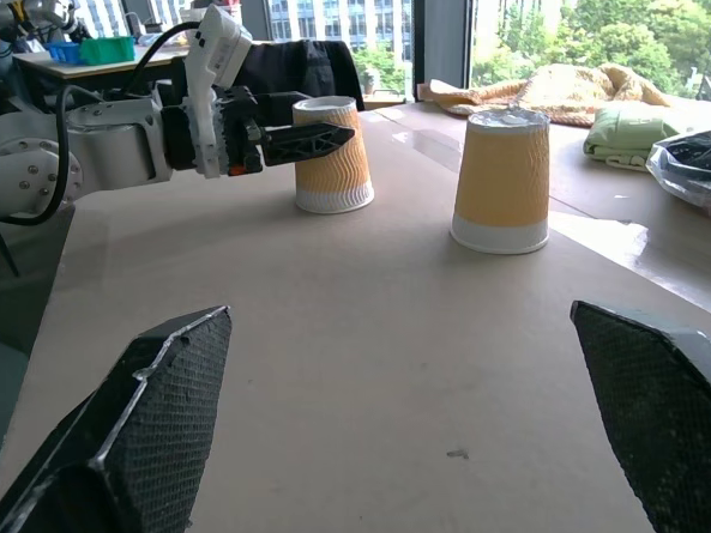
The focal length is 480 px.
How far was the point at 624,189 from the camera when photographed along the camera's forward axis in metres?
0.44

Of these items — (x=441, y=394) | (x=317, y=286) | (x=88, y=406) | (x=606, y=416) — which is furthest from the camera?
(x=317, y=286)

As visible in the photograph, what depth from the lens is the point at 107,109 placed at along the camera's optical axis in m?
0.34

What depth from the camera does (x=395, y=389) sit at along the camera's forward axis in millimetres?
237

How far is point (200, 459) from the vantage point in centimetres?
8.3

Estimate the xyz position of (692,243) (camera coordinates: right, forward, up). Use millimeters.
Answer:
(247, 345, 17)

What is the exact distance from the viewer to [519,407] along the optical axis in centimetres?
22.2

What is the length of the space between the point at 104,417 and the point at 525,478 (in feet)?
0.58

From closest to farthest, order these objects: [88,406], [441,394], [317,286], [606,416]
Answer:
[88,406] < [606,416] < [441,394] < [317,286]

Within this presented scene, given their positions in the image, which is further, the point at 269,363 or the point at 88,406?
the point at 269,363

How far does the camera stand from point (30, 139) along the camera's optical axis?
1.024 feet

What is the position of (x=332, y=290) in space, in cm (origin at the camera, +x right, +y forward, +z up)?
(-1.5, 31.8, -1.6)

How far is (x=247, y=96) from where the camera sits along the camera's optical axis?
354 mm

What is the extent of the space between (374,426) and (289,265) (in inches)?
6.32

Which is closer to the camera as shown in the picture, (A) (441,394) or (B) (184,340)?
(B) (184,340)

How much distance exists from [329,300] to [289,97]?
0.616 feet

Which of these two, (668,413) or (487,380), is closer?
(668,413)

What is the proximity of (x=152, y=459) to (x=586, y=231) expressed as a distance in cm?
37.5

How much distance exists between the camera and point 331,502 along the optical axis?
0.19 meters

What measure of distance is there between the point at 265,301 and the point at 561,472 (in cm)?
19.6

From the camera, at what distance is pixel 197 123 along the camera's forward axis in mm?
336

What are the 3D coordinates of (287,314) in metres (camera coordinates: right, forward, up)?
(-0.042, 0.297, -0.030)

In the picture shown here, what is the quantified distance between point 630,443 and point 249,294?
26.7 cm
